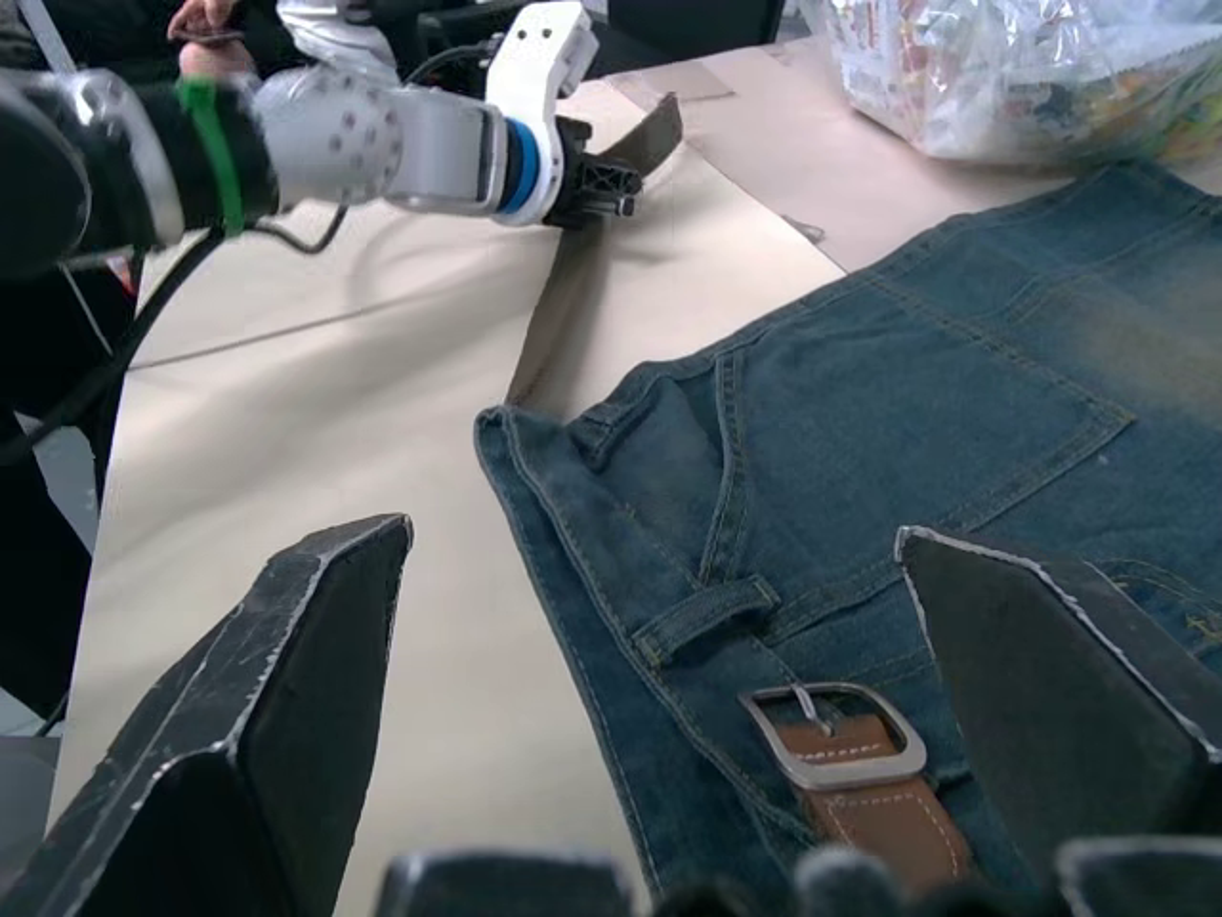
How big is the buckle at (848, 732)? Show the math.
True size ≈ 3.6 cm
Opposite edges: (769, 744), (909, 724)
Size in the image = √((909 − 769)² + (744 − 724)²) = 141 px
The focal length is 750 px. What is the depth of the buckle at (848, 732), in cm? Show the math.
Depth = focal length × true size / size in the image = 750 × 3.6 / 141 = 19.1 cm
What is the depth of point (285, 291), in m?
0.425
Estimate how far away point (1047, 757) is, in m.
0.074
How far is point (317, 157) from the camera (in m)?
0.306
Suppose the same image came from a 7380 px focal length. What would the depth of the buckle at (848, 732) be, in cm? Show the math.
Depth = focal length × true size / size in the image = 7380 × 3.6 / 141 = 188.4 cm
